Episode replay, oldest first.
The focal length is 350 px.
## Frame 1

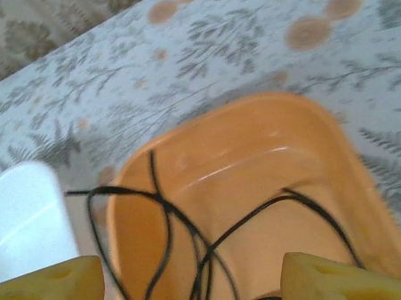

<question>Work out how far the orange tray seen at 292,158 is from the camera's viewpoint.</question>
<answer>about 10.7 inches</answer>
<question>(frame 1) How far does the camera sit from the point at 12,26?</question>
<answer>about 17.3 inches</answer>
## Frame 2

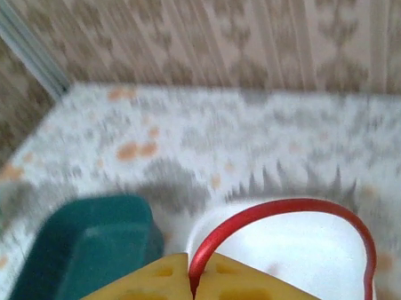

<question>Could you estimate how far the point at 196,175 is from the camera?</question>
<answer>about 19.3 inches</answer>
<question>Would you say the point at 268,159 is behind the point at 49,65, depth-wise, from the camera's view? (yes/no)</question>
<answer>no</answer>
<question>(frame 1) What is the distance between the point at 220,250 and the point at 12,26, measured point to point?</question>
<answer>about 15.5 inches</answer>
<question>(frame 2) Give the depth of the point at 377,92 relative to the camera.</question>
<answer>about 19.0 inches</answer>
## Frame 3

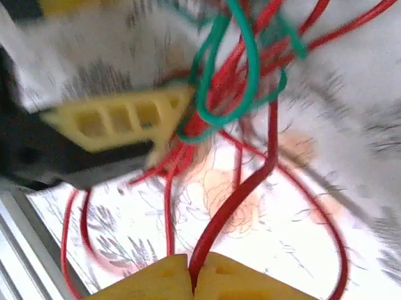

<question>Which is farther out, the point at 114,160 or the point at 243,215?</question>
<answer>the point at 243,215</answer>
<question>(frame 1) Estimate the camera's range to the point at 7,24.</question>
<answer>about 17.1 inches</answer>
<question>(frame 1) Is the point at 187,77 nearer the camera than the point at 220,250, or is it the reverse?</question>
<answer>the point at 220,250</answer>
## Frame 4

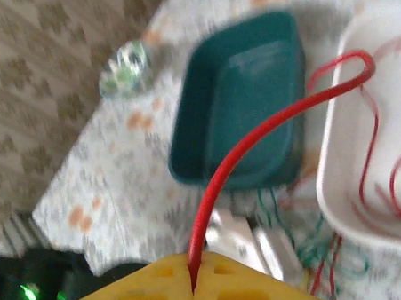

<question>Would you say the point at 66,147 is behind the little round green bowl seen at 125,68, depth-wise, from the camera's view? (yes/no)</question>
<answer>yes</answer>
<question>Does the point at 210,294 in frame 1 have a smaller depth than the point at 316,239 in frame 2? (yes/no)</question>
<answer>yes</answer>
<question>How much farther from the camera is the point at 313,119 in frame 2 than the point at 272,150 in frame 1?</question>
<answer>8.0 inches</answer>
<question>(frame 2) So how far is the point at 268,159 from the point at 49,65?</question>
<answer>about 23.0 inches</answer>
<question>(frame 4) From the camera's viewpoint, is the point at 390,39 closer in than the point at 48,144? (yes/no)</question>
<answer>yes</answer>
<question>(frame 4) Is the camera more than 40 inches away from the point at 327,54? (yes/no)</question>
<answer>no</answer>
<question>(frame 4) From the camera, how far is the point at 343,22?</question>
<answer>about 17.8 inches</answer>
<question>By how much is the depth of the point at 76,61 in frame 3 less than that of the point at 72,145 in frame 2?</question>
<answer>17.2 inches</answer>
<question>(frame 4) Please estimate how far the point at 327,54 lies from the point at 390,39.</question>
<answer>about 3.3 inches</answer>
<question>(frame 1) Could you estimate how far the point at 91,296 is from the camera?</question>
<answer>about 3.3 inches</answer>
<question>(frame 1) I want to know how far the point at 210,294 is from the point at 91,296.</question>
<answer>about 7.4 inches</answer>
